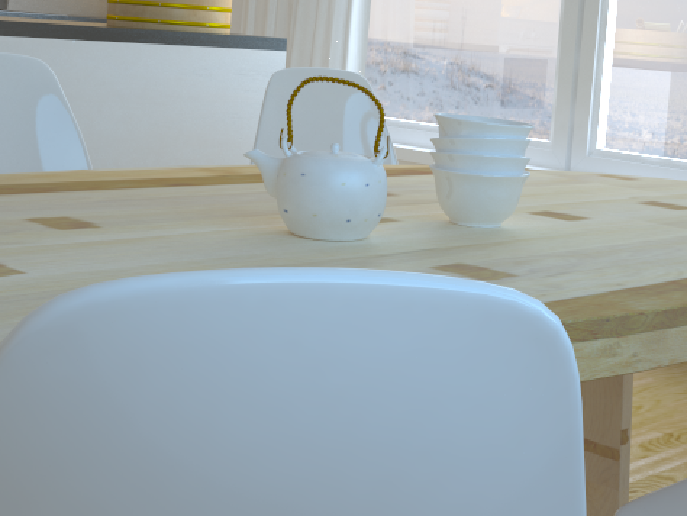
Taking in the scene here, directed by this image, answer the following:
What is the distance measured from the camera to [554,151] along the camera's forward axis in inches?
181

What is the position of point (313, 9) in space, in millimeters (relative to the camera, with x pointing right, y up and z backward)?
(-123, 1019, -5228)

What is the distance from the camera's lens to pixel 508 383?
610 mm

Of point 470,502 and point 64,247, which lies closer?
point 470,502

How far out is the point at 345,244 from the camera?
1.67 meters

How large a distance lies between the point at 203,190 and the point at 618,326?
909 mm

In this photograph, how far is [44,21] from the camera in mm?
3733

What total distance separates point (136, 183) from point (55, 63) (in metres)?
1.46

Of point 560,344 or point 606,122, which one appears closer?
point 560,344

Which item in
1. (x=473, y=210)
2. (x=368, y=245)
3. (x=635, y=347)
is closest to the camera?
(x=635, y=347)

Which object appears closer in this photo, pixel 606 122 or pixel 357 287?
pixel 357 287

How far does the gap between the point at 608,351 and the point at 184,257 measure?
50 cm

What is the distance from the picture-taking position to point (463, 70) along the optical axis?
493cm

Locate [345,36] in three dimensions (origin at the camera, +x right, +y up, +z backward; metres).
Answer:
(0.01, 0.89, -5.11)

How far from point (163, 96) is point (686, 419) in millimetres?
1727

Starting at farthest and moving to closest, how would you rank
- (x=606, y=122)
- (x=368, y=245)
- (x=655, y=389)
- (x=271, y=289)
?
1. (x=606, y=122)
2. (x=655, y=389)
3. (x=368, y=245)
4. (x=271, y=289)

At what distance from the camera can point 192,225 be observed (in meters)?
1.73

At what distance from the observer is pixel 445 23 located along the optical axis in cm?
497

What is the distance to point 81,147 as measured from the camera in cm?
266

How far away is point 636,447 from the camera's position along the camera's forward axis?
326cm

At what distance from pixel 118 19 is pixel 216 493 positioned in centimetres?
343

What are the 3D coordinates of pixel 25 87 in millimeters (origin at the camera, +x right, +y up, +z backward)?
(-636, 343, -2615)

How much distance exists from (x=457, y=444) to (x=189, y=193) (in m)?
1.46
